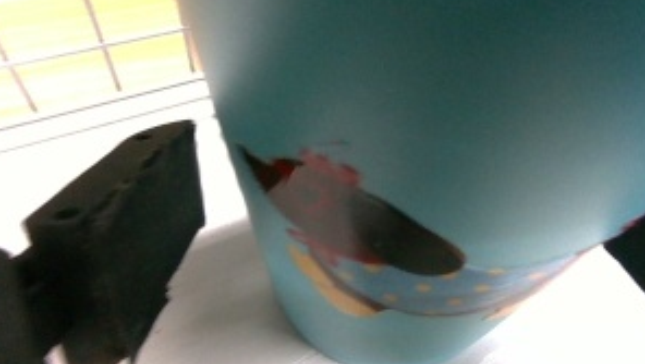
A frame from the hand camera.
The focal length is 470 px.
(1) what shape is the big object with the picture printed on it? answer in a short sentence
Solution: it's round like a cup and tapers towards the bottom.
(2) the teal cup at (467, 81) or the point at (90, 349) nearer to camera
Solution: teal cup at (467, 81)
(3) From this vantage point, how far off is the point at (347, 345) in cm? No need to be exact.
Solution: 9
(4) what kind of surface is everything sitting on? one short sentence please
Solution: it's all on a plain white surface.
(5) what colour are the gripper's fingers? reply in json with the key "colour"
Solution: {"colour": "black"}
(6) what's the real distance the teal cup at (467, 81) to the point at (225, 286)
I need it in cm. No need to be exact.
Solution: 10
